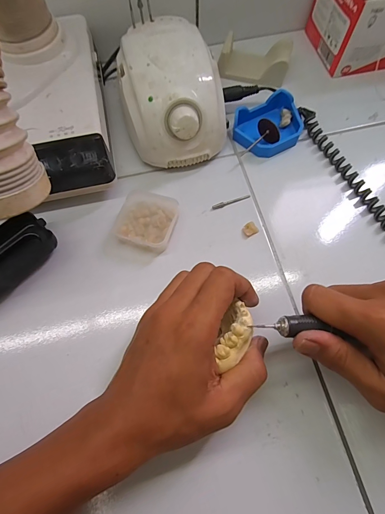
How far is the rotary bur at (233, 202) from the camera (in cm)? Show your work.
Endpoints: (211, 208), (250, 195)
Physical size ≈ 4.4 cm
Size in pixels = √((250 − 211)² + (208 − 195)²) = 41 px
Focal length ≈ 300 px
Depth = focal length × physical size / size in pixels = 300 × 4.4 / 41 = 32.2 cm
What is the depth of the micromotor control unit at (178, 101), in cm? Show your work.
Endpoints: (170, 16), (170, 169)
Physical size ≈ 16.5 cm
Size in pixels = 169 − 16 = 153 px
Depth = focal length × physical size / size in pixels = 300 × 16.5 / 153 = 32.4 cm
